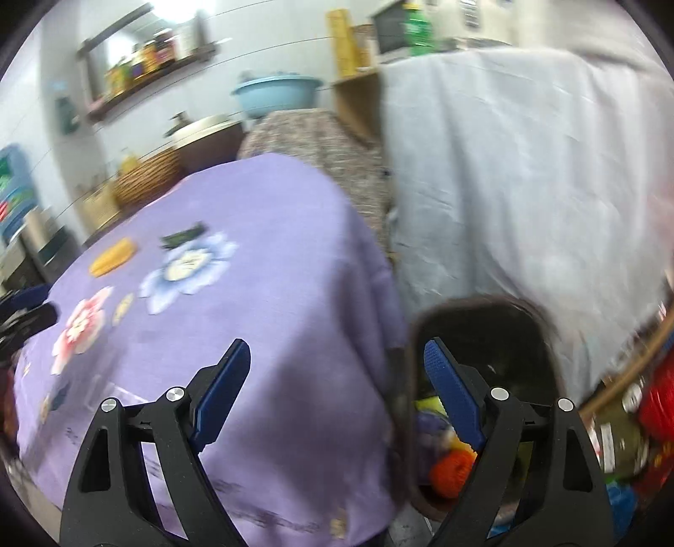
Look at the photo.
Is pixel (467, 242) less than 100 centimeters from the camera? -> yes
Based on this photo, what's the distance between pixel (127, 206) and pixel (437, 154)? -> 120.9 centimeters
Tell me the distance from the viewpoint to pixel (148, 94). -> 78.6 centimeters
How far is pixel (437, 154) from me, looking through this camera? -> 48.4 centimeters
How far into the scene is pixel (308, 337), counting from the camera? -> 17.0 centimeters
